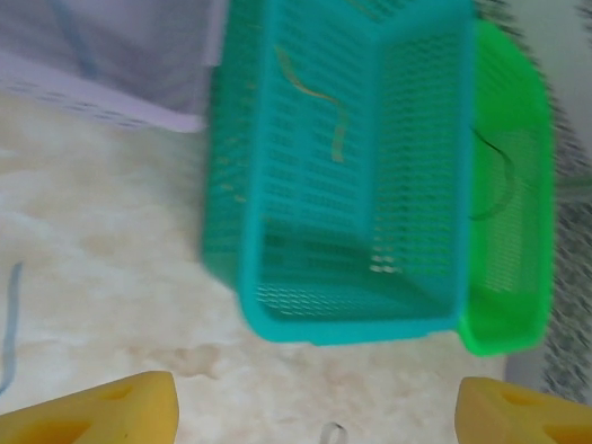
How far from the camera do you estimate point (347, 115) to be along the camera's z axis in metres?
0.463

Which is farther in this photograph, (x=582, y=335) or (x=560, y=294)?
(x=560, y=294)

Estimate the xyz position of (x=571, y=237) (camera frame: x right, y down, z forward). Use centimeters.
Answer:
(51.6, 2.8, 80.5)

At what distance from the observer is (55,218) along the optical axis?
27.7cm

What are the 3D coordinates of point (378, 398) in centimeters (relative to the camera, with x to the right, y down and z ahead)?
(9.2, 19.7, 48.6)

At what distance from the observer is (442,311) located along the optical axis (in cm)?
40.2

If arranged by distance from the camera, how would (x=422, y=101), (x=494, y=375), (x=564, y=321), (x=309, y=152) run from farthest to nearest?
1. (x=564, y=321)
2. (x=494, y=375)
3. (x=422, y=101)
4. (x=309, y=152)

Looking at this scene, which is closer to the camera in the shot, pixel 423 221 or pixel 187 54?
pixel 187 54

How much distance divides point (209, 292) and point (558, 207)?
0.766 meters

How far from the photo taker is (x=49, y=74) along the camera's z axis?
0.202 m

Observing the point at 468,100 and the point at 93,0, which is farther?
the point at 468,100

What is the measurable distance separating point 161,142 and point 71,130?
6.1 cm

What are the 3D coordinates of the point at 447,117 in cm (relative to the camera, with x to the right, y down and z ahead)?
(15.2, -10.5, 44.3)

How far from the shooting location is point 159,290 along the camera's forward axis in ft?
1.050

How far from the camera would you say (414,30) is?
0.472 metres

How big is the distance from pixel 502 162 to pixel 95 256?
581mm

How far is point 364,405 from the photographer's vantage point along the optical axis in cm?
47.0

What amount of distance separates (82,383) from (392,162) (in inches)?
13.58

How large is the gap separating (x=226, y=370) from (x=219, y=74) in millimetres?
233

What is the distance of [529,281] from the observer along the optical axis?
2.001 ft

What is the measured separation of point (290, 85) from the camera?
409 mm

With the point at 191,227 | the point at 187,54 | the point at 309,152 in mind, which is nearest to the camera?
the point at 187,54

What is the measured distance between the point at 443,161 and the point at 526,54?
274 millimetres
